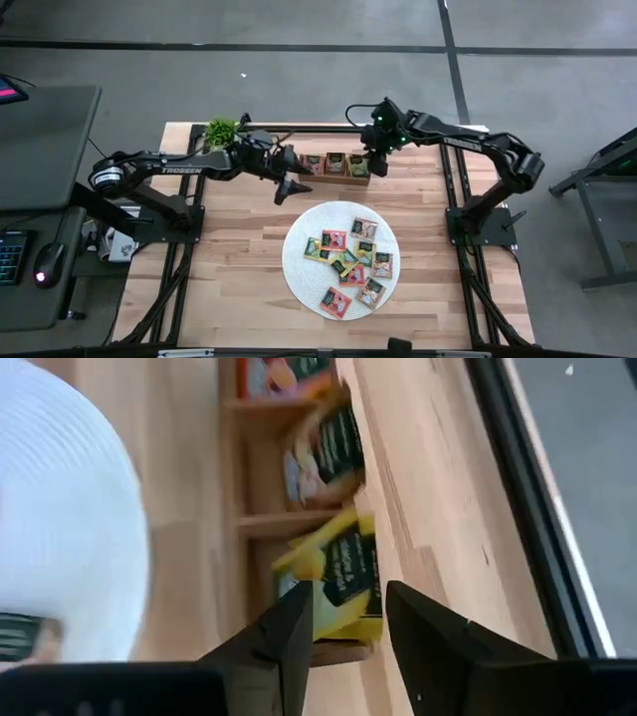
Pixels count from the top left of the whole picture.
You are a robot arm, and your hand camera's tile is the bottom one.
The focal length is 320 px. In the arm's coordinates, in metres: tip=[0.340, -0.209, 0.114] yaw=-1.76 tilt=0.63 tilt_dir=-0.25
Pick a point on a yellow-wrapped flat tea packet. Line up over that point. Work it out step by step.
Yellow-wrapped flat tea packet: pixel (342, 573)
Spot straight below the gripper: (340, 604)
Offset right in the picture ≈ 0.001 m
Offset up in the picture ≈ 0.015 m
Picture right, in the arm's axes = (cos(yaw), sin(yaw)) = (cos(-1.76), sin(-1.76)) = (-0.188, -0.982)
Picture up, in the arm's axes = (-sin(yaw), cos(yaw)) = (0.982, -0.188)
Move = offset right × picture right + offset up × picture up = 0.001 × (-0.188, -0.982) + 0.015 × (0.982, -0.188) = (0.015, -0.004) m
New position = tip + move = (0.340, -0.209) + (0.015, -0.004) = (0.355, -0.213) m
Length of the move = √(0.015² + (-0.004)²) = 0.016 m
Lined up to begin with (within 0.02 m)? 0.016 < 0.02, so yes
